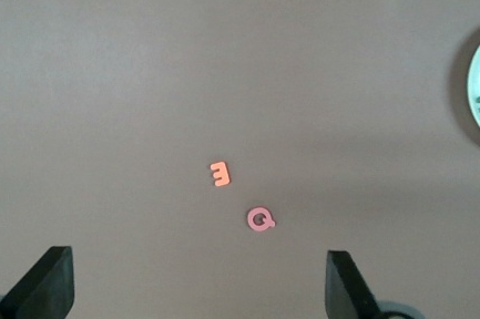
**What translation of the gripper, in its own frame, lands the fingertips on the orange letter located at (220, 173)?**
Left: 0.1 centimeters, down: 6.4 centimeters and forward: 42.6 centimeters.

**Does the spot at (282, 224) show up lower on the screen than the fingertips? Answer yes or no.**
No.

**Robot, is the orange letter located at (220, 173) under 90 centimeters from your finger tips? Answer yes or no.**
Yes.

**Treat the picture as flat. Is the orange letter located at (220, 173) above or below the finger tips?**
Above.

